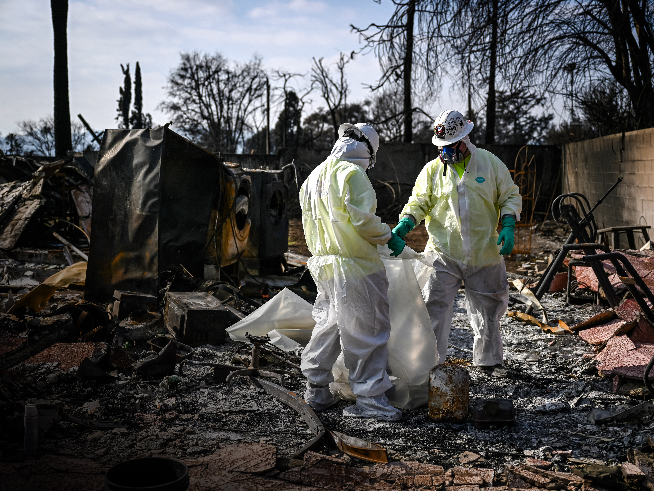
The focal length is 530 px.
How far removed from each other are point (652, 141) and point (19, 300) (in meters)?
8.46

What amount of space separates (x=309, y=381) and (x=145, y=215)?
10.3ft

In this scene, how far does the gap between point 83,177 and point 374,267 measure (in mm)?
8102

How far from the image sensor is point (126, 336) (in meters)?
4.66

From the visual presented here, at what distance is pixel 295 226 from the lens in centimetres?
1373

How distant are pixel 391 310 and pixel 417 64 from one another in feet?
19.7

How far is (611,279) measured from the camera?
19.3 ft

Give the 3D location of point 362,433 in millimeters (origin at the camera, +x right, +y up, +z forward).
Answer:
(206, -1078, 3017)

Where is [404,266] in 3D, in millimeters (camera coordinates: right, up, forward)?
(539, -147, 3641)

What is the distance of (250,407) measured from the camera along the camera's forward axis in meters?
3.38

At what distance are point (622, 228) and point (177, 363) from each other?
557 centimetres

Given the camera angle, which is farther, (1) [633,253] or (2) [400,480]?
(1) [633,253]

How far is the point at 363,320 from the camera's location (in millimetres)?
3146

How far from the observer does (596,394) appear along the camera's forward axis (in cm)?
353

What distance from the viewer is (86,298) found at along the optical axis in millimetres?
5815

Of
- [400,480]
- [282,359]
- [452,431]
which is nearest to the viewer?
[400,480]

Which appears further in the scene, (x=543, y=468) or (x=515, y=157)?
(x=515, y=157)

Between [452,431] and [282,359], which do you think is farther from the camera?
[282,359]

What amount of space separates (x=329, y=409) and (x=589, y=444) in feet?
4.97

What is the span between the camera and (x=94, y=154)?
15.8 m

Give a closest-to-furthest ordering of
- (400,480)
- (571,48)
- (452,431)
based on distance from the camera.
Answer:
(400,480) → (452,431) → (571,48)

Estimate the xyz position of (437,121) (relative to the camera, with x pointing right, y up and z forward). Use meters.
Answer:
(0.82, 0.92, 3.89)

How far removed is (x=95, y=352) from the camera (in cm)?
418
